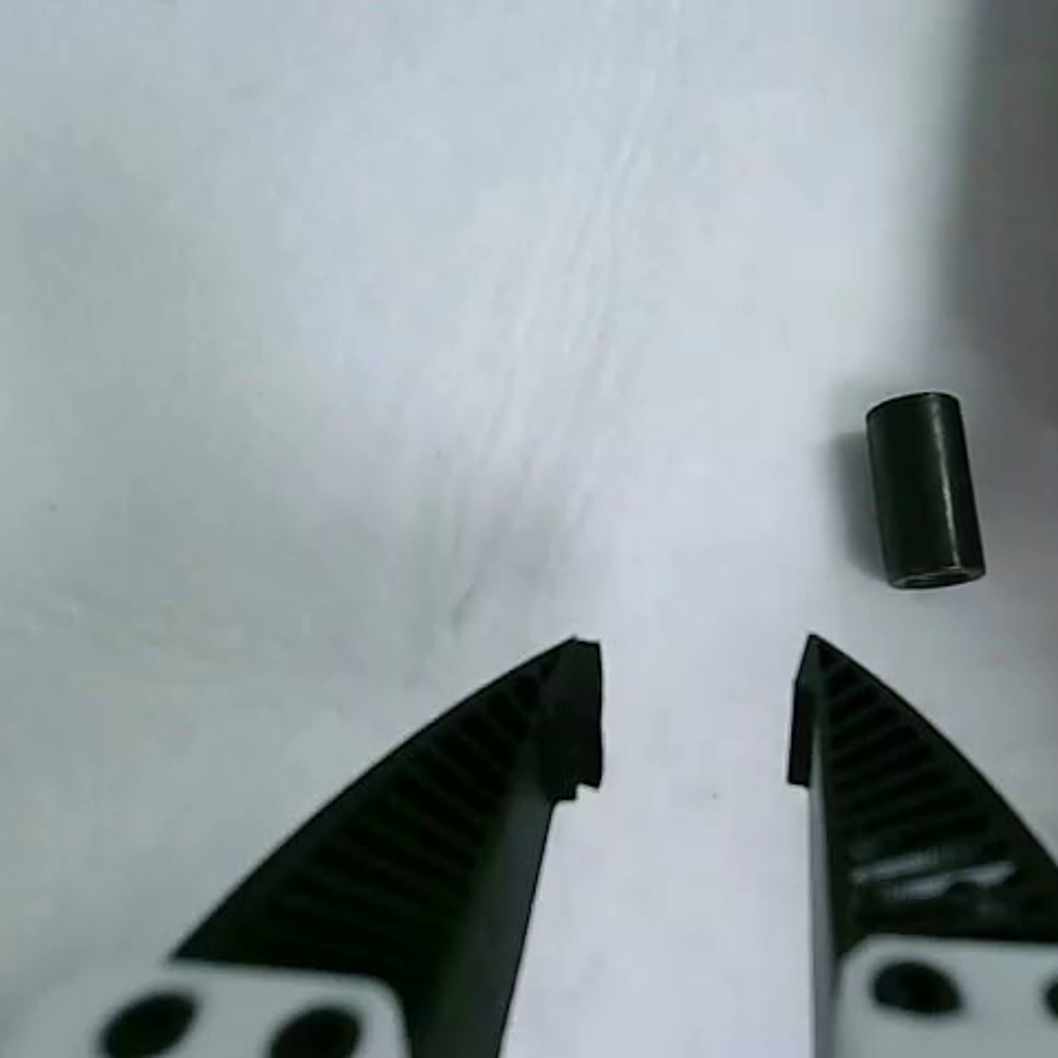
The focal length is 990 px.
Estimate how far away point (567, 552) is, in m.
0.20
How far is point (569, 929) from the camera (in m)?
0.18
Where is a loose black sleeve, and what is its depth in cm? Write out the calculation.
Pixel: (922, 492)
Edge pixels: (870, 499), (973, 483)
Size in pixels = √((973 − 870)² + (499 − 483)²) = 104 px
Physical size ≈ 1.9 cm
Depth = focal length × physical size / size in pixels = 990 × 1.9 / 104 = 18.1 cm
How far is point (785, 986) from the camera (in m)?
0.18
